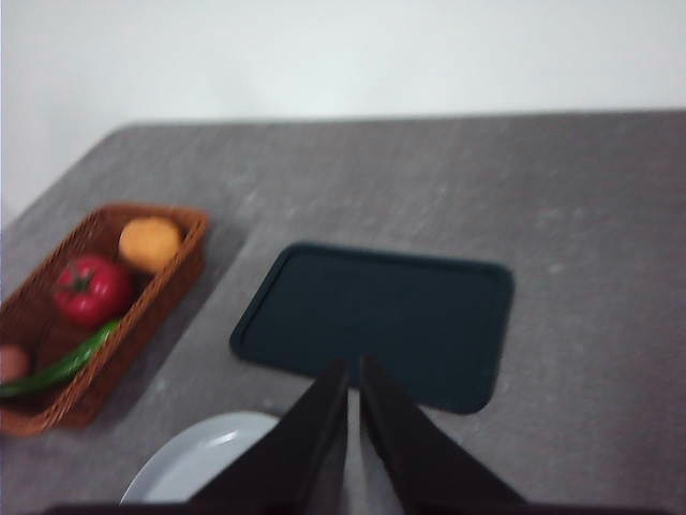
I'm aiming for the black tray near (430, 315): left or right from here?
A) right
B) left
A
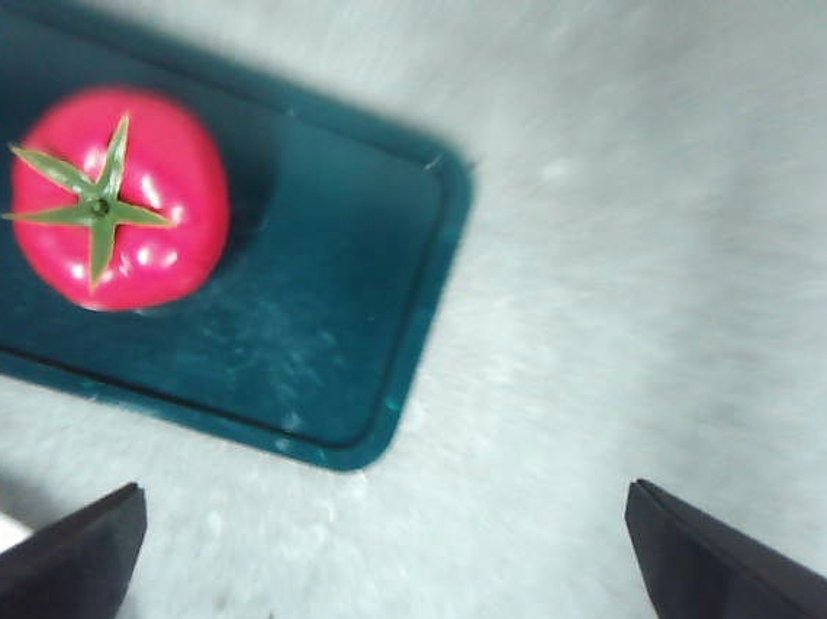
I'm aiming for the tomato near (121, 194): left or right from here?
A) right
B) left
B
